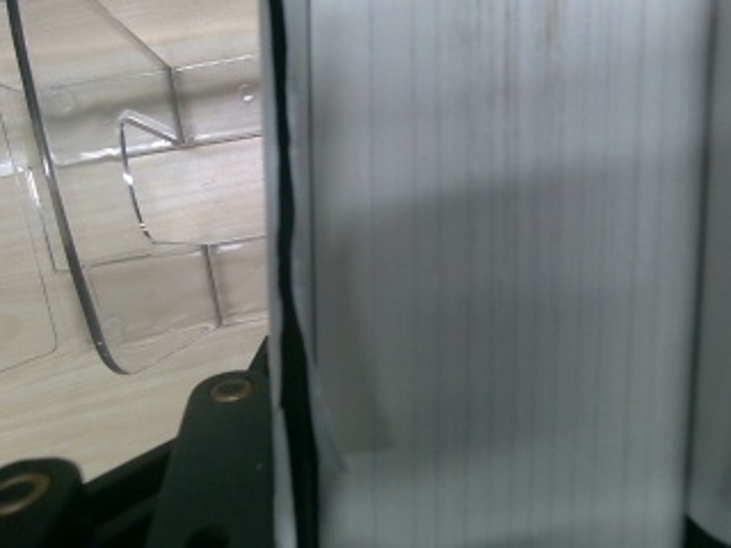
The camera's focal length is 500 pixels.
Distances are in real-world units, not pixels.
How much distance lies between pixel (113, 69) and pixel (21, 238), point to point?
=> Somewhere around 0.104 meters.
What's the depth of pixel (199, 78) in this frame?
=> That's 0.271 meters.
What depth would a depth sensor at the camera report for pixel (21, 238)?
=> It's about 0.274 meters away.
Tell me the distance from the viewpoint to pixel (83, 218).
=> The depth is 0.274 meters.
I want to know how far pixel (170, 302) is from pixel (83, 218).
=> 0.065 meters
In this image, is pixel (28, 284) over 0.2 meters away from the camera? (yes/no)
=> Yes.
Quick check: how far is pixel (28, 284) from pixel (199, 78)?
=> I'd say 0.146 meters.
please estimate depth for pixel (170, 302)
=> Pixel (170, 302) sits about 0.280 meters away.
